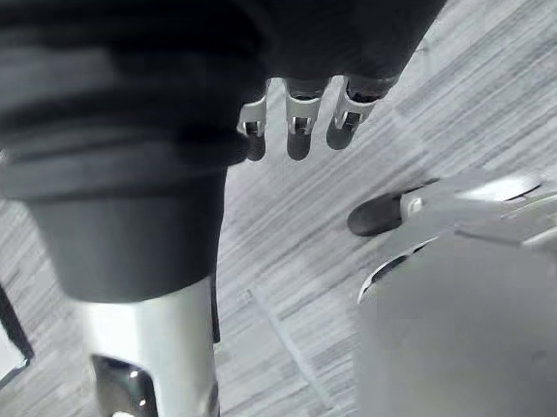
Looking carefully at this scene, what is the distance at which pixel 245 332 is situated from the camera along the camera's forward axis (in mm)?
671

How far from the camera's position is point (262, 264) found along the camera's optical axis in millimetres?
654

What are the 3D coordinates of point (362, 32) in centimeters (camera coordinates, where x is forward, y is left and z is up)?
(7.7, -2.1, 4.4)

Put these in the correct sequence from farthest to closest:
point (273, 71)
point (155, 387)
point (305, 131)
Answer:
1. point (305, 131)
2. point (273, 71)
3. point (155, 387)

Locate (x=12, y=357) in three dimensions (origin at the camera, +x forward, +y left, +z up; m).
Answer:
(0.856, 0.849, -0.476)

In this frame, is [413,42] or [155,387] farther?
[413,42]

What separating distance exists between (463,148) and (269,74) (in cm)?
54.3

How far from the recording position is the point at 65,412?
0.897 m

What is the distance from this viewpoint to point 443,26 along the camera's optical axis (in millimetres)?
534

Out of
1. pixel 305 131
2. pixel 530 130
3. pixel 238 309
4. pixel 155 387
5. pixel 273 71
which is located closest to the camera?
pixel 155 387

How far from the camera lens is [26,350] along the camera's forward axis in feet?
2.955

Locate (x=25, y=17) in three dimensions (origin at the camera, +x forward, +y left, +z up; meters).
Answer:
(0.037, 0.033, 0.025)

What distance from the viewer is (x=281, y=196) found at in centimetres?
63.6

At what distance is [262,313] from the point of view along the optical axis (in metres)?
0.654

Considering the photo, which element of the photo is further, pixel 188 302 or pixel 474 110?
pixel 474 110

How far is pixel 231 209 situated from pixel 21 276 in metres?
0.840

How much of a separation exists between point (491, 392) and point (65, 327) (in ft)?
3.703

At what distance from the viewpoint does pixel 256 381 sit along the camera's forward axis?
0.661 m

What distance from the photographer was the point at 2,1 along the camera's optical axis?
0.036m

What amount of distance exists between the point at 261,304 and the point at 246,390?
0.708 feet

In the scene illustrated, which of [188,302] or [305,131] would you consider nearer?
[188,302]

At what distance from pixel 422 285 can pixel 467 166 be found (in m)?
0.442
